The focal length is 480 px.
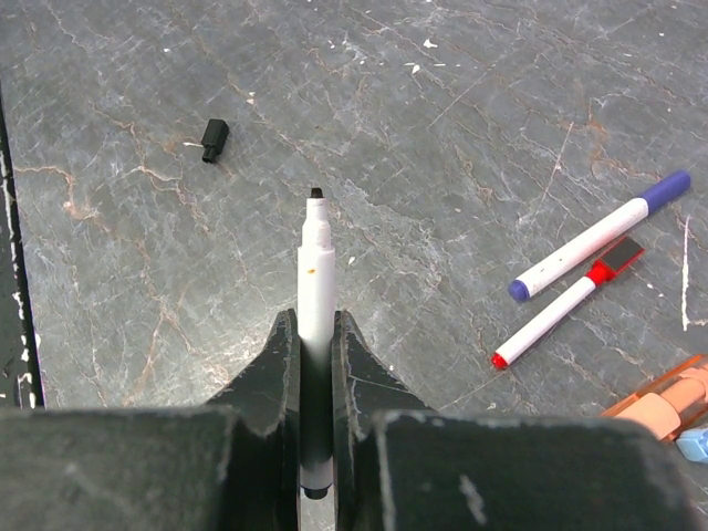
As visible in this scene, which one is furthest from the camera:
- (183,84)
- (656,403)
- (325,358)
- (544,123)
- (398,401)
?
(183,84)

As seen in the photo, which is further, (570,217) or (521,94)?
(521,94)

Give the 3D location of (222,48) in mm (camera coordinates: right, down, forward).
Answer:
(-112, -185, 399)

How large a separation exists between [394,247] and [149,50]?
295 millimetres

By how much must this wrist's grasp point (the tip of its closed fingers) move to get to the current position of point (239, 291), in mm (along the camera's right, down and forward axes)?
(-65, 0, 162)

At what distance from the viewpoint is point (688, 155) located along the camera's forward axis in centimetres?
30.1

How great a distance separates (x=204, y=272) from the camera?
0.32m

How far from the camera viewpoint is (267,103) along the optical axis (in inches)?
14.50

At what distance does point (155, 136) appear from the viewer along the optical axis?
37.4 centimetres

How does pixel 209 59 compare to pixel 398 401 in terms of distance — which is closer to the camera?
pixel 398 401

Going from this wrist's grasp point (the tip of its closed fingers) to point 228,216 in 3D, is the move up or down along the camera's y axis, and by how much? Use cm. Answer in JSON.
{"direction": "up", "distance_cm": 5.2}

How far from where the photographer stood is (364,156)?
336 mm

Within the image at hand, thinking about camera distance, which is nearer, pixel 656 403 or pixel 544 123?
pixel 656 403

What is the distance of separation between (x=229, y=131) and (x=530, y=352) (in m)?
0.26

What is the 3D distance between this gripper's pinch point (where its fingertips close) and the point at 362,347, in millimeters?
38

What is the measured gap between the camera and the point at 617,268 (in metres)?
0.27

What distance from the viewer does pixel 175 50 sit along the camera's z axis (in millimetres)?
408

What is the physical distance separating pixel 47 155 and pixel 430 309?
34.1cm

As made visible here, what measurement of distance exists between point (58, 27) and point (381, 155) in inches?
14.39

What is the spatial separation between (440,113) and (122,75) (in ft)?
0.92

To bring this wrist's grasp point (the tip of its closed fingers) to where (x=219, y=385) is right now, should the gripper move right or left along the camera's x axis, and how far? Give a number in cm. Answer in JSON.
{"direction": "left", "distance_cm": 7.2}

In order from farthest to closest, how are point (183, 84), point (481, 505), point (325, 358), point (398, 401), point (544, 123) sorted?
point (183, 84) > point (544, 123) > point (325, 358) > point (398, 401) > point (481, 505)

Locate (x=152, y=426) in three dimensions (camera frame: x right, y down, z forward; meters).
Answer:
(-0.014, 0.012, 0.033)

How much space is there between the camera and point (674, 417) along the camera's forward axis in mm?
237

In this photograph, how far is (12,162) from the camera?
0.39 m

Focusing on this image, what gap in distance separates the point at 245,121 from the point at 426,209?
0.525 feet

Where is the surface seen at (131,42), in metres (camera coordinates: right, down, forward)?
(-0.204, -0.203, 0.422)
